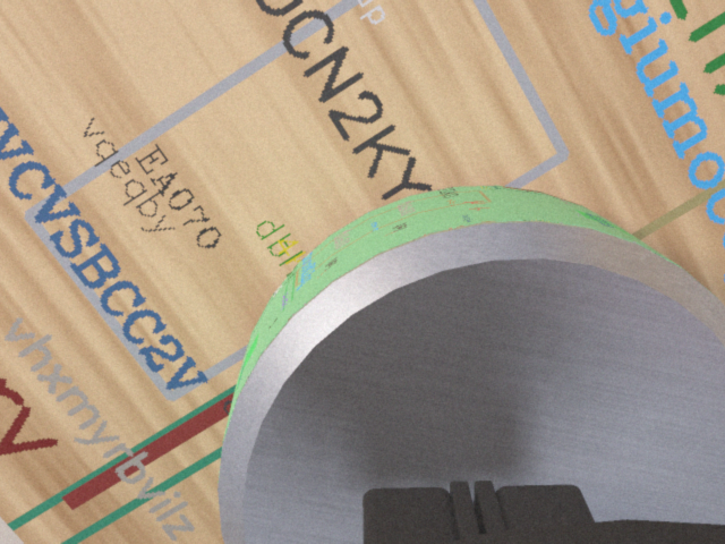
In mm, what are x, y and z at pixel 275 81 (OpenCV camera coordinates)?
(-14, -31, 131)

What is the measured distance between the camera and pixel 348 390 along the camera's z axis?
109mm

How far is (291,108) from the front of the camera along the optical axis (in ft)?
0.434

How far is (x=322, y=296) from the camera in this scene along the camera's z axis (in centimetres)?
10.9

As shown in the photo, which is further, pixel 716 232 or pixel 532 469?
pixel 716 232

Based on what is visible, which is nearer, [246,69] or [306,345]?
[306,345]

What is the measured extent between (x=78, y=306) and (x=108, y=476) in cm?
3.4

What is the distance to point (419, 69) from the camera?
5.18 inches

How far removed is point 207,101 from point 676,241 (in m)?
0.085

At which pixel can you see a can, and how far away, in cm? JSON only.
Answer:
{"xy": [494, 374], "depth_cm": 11.0}

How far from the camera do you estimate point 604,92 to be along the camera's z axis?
0.440 feet

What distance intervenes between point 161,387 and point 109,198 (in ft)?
0.116

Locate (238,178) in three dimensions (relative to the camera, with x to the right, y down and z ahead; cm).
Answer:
(-2.1, -1.6, 13.5)

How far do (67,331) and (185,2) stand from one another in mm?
60

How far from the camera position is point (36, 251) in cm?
13.7

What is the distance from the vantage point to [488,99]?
13.3 centimetres

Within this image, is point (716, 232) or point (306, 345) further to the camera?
point (716, 232)

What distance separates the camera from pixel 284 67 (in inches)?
5.13
